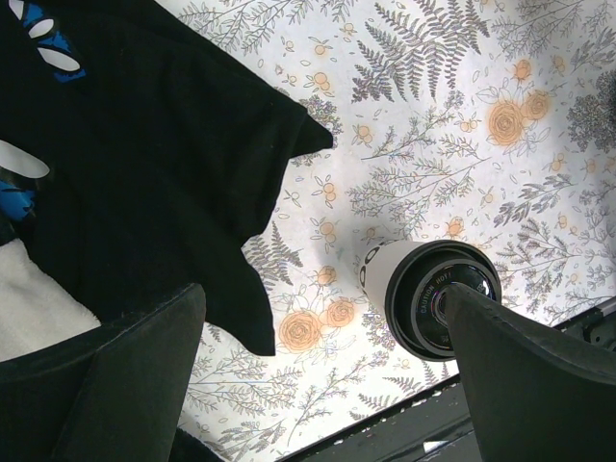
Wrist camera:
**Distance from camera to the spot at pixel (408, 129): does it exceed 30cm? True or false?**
true

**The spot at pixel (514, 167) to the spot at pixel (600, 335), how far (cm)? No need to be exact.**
That's roughly 23cm.

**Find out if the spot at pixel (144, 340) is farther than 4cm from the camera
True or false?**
true

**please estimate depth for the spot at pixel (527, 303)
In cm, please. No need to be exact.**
Its depth is about 44cm.

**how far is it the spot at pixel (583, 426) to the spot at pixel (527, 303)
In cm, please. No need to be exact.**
Roughly 42cm in a straight line.

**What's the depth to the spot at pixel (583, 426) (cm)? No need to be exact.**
Roughly 7cm.

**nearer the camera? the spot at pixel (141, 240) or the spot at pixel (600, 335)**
I'd say the spot at pixel (141, 240).

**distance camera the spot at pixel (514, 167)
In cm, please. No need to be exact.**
42cm.

